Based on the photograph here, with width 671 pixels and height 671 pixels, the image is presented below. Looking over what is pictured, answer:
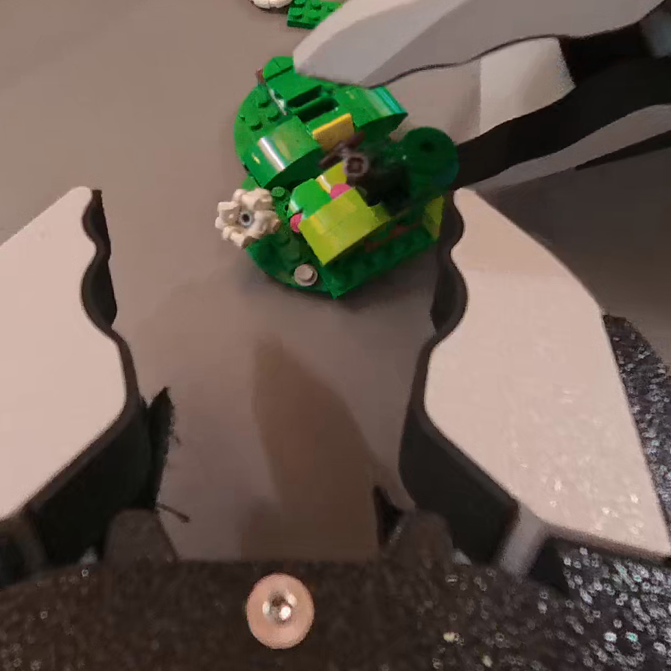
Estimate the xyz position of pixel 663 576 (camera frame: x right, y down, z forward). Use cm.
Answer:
(3.3, 2.3, 6.7)

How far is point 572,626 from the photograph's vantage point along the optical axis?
0.06m

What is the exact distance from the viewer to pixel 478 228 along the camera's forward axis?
0.11m

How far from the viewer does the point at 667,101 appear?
15.4 cm

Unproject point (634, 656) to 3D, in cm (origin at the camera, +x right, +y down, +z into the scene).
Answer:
(2.5, 2.6, 5.7)

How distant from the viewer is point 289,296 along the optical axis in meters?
0.19

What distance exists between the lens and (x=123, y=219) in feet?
0.62

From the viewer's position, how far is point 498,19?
0.12 metres

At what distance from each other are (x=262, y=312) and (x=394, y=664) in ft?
0.46

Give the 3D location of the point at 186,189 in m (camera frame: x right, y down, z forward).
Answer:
(-0.057, -0.057, 0.197)

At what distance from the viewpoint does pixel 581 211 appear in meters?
0.21

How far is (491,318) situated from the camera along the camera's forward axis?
0.09 meters

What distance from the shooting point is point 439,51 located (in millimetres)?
123
